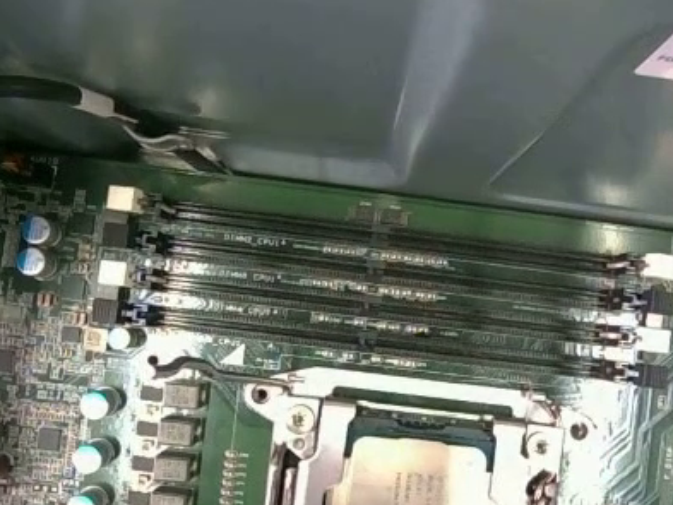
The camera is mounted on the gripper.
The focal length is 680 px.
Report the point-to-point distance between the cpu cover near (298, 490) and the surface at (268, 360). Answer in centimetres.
About 3.8 cm.
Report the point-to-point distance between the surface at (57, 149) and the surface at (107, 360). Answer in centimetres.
About 6.2 cm.
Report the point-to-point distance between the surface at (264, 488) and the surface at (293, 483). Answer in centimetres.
About 1.1 cm.
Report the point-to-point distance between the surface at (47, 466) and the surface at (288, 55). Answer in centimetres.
About 14.3 cm.
